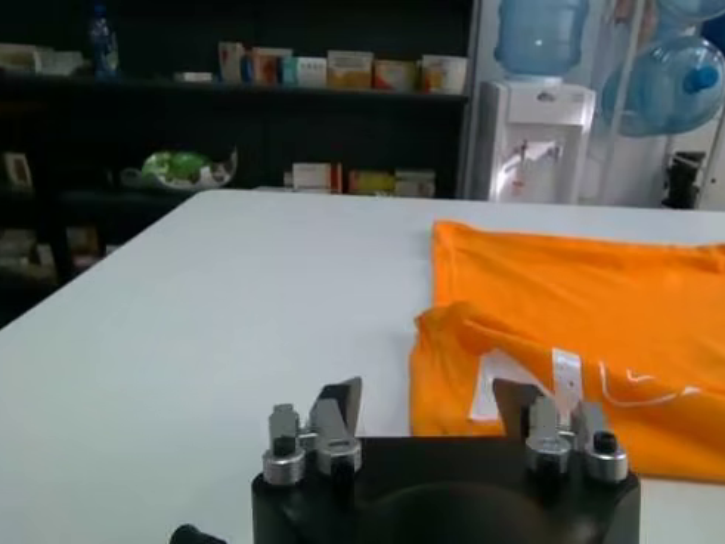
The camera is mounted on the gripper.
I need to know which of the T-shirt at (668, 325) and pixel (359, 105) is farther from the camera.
pixel (359, 105)
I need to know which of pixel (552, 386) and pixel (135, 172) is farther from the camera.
pixel (135, 172)
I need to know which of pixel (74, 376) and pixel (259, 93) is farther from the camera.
pixel (259, 93)
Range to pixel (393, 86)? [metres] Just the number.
1.65
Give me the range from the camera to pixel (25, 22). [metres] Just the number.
1.76
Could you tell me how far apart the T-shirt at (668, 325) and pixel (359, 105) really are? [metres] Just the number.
1.58
